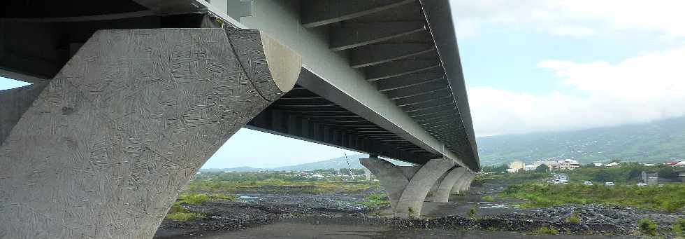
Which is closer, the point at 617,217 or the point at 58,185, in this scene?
the point at 58,185

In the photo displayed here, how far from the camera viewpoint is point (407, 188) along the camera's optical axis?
4241cm

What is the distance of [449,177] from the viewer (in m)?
70.2

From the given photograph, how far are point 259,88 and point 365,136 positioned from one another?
23.4 m

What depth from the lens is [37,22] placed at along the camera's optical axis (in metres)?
7.69

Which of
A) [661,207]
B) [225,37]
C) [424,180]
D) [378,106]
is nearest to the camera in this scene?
[225,37]

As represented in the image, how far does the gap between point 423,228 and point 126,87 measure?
99.4ft

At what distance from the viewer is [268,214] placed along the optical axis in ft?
150

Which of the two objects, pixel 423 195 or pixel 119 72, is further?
pixel 423 195

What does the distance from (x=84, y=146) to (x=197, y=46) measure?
1.41 m

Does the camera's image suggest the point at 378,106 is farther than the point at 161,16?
Yes

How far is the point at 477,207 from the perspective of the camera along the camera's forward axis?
199 feet

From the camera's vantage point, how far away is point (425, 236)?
95.9 feet

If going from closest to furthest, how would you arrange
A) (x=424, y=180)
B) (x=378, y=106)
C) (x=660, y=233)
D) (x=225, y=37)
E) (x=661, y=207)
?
1. (x=225, y=37)
2. (x=378, y=106)
3. (x=660, y=233)
4. (x=424, y=180)
5. (x=661, y=207)

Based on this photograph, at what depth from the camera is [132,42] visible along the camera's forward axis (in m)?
5.14

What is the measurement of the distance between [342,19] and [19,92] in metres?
4.57

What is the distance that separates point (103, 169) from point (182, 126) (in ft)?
2.70

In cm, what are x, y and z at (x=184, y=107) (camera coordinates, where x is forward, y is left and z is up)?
(520, 148, 11)

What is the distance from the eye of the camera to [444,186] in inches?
2800

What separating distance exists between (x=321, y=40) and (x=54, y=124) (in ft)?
17.7

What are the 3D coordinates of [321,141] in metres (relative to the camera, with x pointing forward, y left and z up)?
(22.92, 0.88, -0.93)

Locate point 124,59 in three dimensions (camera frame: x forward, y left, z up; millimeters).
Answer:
(5152, 2033, 559)

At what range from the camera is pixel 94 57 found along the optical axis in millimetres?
5180
